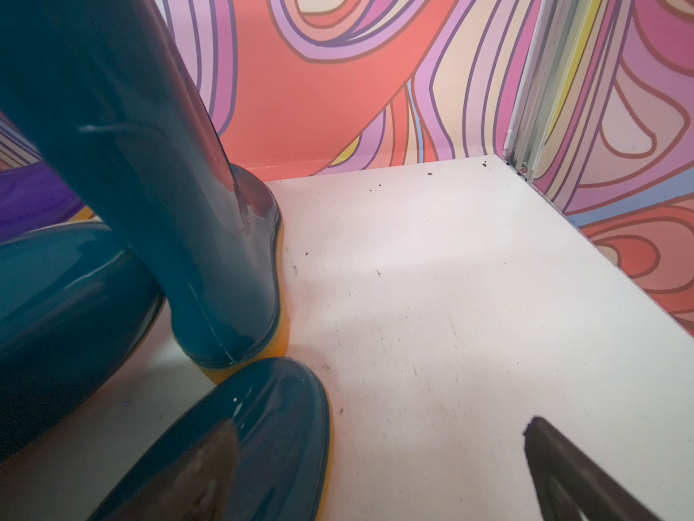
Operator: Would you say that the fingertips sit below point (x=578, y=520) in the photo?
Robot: No.
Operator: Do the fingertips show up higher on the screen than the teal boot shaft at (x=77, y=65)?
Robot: No.
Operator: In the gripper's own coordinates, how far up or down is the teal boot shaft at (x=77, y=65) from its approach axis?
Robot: Up 0.097 m.
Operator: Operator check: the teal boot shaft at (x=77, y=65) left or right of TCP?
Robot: Left.
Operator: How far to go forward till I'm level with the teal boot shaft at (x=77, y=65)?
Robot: 0.032 m.
